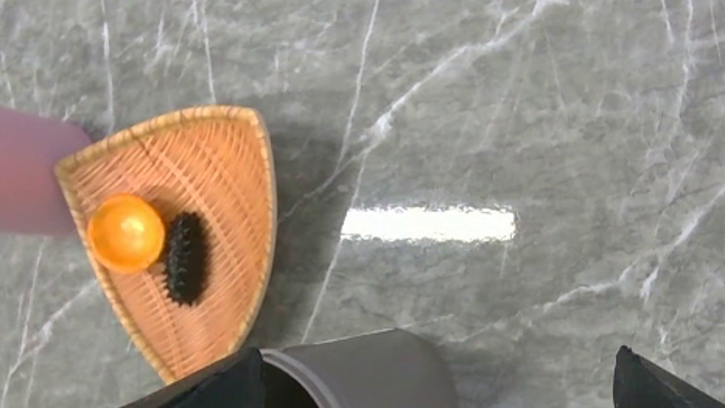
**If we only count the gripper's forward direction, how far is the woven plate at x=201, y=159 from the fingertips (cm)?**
29.9

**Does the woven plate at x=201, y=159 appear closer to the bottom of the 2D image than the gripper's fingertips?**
no

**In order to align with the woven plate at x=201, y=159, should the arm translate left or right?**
left

